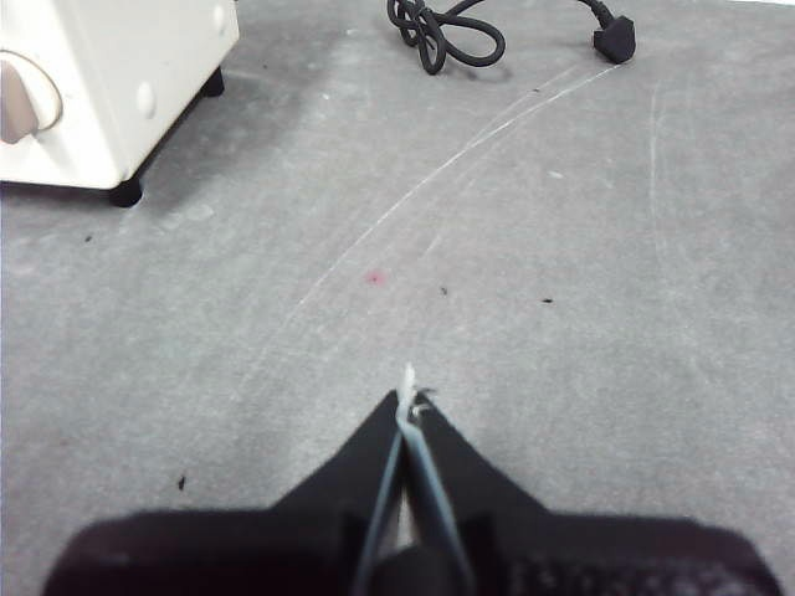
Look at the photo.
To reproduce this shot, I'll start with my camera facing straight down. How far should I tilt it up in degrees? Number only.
45

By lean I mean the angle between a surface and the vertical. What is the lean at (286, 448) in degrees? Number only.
90

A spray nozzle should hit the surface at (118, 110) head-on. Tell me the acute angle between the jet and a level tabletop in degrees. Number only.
0

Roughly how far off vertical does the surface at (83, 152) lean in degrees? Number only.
1

